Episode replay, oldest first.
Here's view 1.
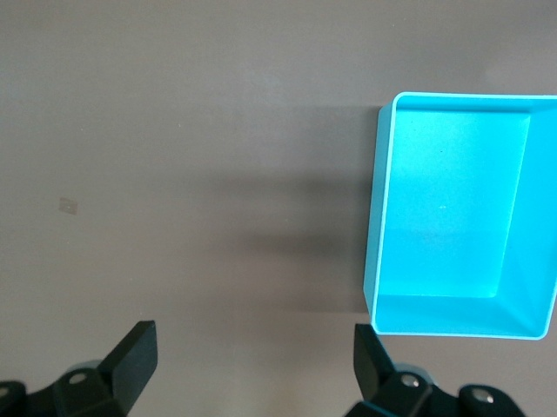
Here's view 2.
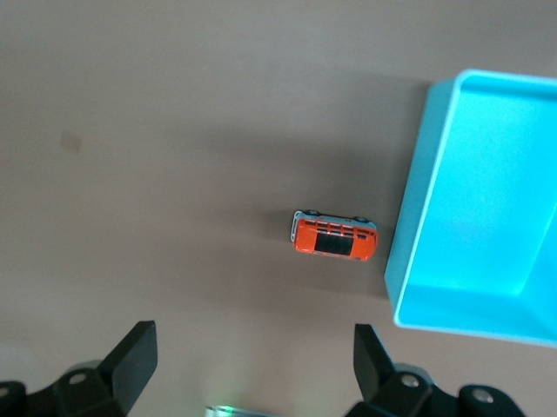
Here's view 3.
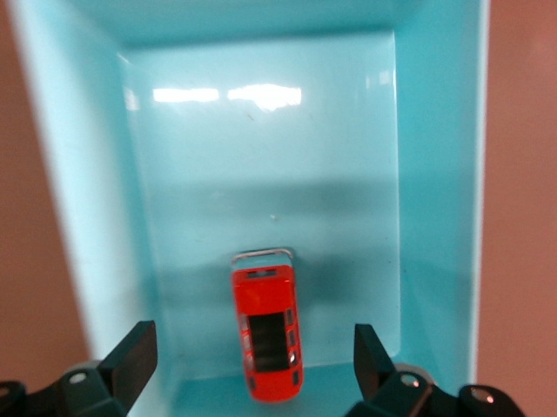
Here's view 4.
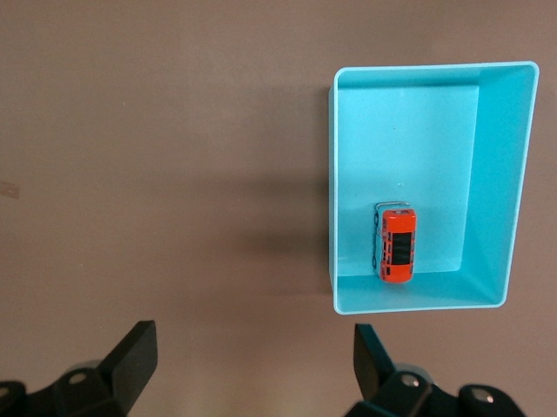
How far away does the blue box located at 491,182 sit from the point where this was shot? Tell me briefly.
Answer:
It's 466 millimetres away.
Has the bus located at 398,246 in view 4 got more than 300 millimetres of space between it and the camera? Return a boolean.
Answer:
True
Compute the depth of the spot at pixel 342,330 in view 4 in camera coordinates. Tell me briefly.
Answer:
It's roughly 582 millimetres from the lens.
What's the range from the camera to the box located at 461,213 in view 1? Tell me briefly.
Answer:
It's about 520 millimetres away.
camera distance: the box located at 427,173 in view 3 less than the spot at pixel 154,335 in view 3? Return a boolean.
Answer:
False
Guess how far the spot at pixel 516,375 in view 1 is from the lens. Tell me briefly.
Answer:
585 millimetres.
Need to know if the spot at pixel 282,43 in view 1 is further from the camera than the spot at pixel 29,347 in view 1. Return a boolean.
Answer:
False
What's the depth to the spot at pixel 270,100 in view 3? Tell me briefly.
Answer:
The depth is 270 millimetres.
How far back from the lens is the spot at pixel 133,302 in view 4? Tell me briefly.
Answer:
The depth is 561 millimetres.
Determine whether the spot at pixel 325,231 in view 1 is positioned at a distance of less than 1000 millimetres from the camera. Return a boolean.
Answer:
True
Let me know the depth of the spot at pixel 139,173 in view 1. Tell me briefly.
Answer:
Approximately 520 millimetres.
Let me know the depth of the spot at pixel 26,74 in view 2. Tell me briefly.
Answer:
Depth: 456 millimetres.
